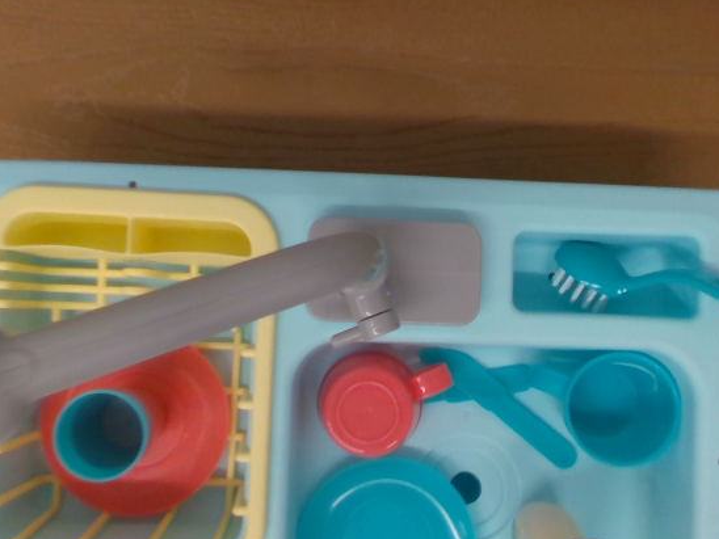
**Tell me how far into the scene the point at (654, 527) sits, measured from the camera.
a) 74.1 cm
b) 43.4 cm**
b)

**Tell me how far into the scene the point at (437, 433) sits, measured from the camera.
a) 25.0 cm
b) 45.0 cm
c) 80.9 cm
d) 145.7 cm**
b)

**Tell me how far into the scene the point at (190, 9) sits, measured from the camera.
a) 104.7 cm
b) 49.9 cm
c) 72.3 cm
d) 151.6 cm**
b)

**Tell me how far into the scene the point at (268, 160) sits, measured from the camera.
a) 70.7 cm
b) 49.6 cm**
b)

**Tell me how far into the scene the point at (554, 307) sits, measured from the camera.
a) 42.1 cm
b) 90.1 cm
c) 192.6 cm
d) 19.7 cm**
a)

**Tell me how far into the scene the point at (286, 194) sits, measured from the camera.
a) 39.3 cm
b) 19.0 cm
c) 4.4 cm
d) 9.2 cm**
a)

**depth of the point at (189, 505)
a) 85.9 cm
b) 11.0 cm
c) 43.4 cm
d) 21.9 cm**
c)

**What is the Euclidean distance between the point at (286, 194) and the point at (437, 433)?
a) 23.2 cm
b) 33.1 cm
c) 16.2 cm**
c)

